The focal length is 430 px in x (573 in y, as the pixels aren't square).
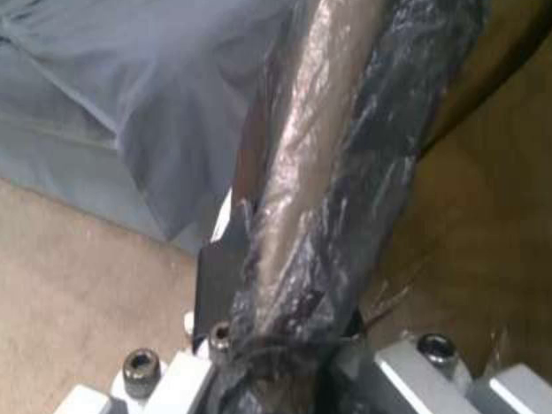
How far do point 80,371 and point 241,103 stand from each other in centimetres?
38.8

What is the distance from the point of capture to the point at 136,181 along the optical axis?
1.862 ft

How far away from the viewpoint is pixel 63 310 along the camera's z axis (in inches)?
27.79

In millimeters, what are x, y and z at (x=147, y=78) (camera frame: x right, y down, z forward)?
(-167, -125, 545)

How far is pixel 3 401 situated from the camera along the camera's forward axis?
592 millimetres

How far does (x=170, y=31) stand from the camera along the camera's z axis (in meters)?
0.58

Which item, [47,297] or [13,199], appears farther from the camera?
[13,199]

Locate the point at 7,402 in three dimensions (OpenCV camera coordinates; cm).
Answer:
(-39.8, 21.8, 59.0)

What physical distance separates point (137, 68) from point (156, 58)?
27 millimetres

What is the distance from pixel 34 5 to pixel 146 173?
0.48 metres

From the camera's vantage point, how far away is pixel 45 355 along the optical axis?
643 millimetres

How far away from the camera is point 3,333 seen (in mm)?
689

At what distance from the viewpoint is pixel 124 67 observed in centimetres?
55.6

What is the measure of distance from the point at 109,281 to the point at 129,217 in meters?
0.11

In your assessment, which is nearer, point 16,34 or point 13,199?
point 16,34

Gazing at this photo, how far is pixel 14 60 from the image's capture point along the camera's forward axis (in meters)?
0.68

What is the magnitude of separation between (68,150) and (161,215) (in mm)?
321

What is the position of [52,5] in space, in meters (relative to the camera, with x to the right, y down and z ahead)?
(-0.431, -0.293, 0.789)

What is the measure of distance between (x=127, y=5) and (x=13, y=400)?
1.647 feet

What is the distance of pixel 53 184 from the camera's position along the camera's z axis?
898mm
